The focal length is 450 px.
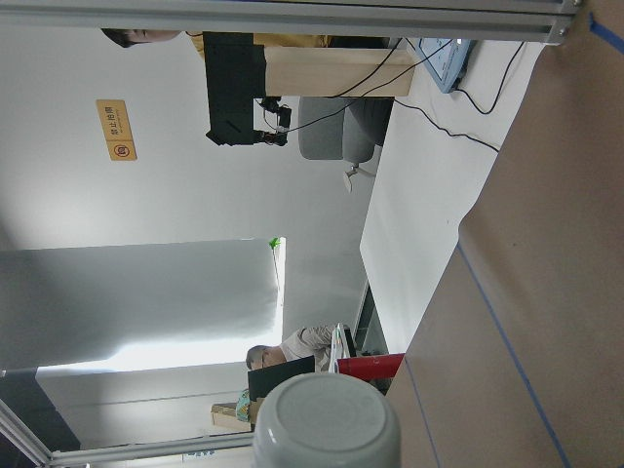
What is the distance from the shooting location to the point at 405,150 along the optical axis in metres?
1.284

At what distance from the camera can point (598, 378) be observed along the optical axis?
0.490 meters

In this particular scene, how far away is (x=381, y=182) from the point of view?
1501 millimetres

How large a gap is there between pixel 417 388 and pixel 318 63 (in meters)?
0.831

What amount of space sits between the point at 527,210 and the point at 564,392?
0.230m

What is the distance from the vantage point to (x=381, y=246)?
5.028 ft

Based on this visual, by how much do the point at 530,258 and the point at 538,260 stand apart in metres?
0.016

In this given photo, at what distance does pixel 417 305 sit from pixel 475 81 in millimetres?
612

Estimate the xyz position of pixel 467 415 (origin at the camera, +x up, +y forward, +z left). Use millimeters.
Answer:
(-320, 787, -270)

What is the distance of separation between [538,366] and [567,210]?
21.2cm

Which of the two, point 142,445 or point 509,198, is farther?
point 142,445

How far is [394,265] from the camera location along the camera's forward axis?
4.661 feet

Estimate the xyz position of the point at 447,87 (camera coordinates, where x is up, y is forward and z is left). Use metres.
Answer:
(0.312, 0.968, -0.287)

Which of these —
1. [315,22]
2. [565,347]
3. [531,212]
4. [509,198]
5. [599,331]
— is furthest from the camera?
[509,198]

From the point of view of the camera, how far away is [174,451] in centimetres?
126.4

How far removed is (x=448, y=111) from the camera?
101.7 centimetres

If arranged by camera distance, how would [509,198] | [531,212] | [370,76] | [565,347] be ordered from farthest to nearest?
[370,76] → [509,198] → [531,212] → [565,347]

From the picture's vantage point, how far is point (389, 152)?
1.412 m

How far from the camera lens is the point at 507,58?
31.30 inches

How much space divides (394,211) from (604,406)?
952 millimetres

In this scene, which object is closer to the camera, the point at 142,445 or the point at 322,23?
the point at 322,23

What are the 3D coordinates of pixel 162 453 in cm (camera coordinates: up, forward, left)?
(-62.0, 126.1, 42.2)

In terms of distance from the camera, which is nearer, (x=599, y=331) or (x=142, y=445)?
(x=599, y=331)
